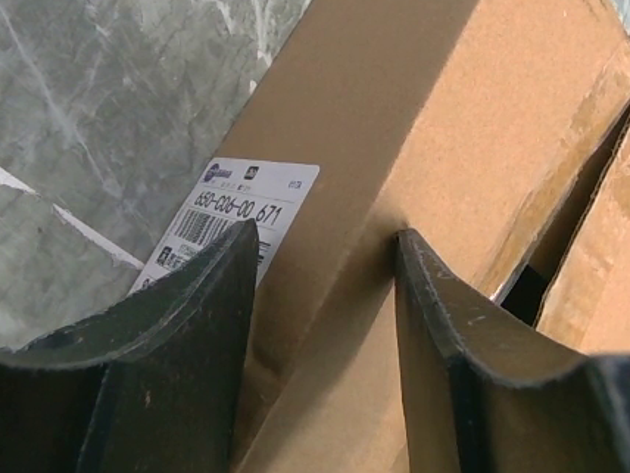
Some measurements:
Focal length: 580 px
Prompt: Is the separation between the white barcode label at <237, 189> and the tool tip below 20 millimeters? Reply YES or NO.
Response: NO

